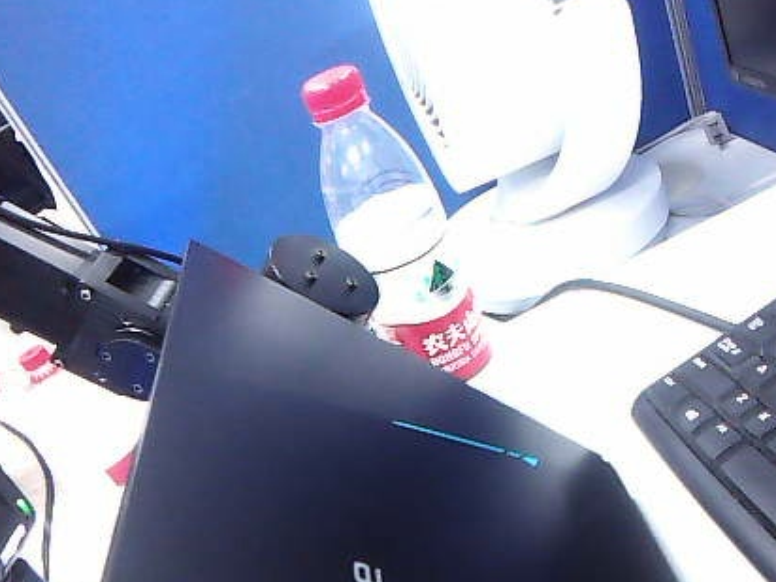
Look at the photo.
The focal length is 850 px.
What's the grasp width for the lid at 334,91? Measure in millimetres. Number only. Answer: 30
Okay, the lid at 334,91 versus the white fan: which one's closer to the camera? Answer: lid
